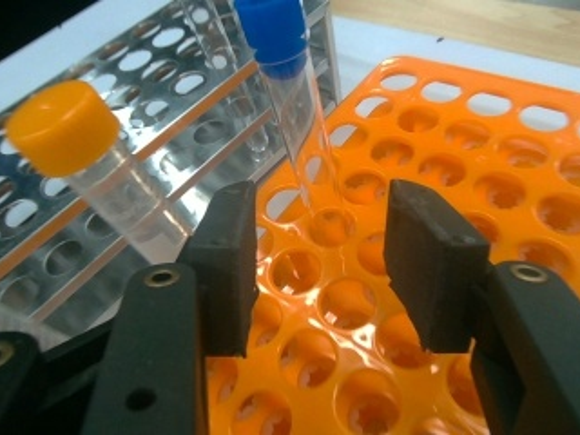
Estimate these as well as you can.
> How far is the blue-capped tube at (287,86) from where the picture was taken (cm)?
About 10.3 centimeters.
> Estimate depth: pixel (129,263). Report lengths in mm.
About 192 millimeters.
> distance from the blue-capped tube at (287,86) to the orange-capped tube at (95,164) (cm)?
About 5.1 centimeters.
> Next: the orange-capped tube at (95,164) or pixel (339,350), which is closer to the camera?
The orange-capped tube at (95,164).
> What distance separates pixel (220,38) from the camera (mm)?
About 204 millimeters.
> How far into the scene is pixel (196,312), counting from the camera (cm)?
About 6.3 centimeters.
